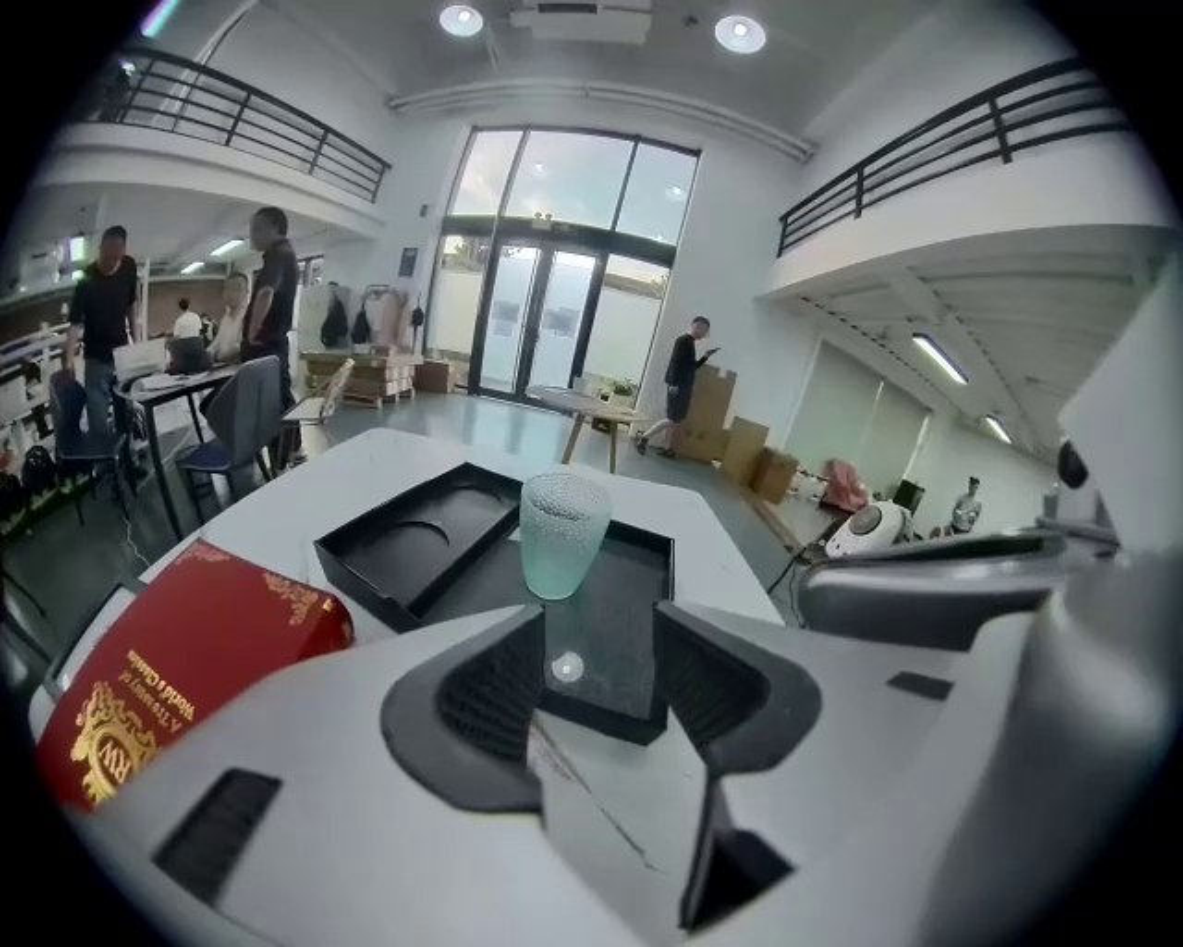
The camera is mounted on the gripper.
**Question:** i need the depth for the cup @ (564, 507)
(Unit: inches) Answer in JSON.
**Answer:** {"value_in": 8.8}

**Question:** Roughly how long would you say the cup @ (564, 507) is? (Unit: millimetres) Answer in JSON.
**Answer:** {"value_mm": 111}

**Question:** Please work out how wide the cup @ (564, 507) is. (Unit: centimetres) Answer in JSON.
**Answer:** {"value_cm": 6.7}

